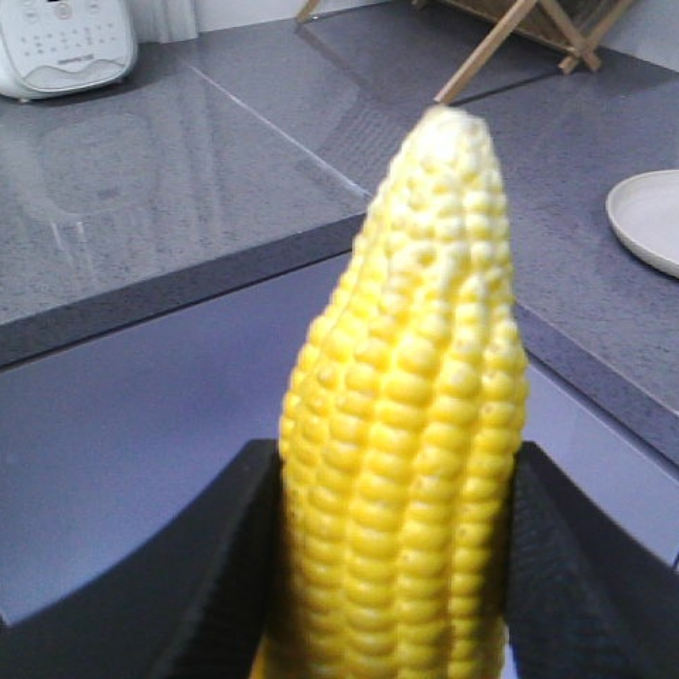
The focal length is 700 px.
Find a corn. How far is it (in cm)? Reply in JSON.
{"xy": [399, 442], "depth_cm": 9.7}
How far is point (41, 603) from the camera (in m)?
0.78
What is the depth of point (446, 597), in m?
0.10
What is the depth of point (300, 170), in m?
0.80
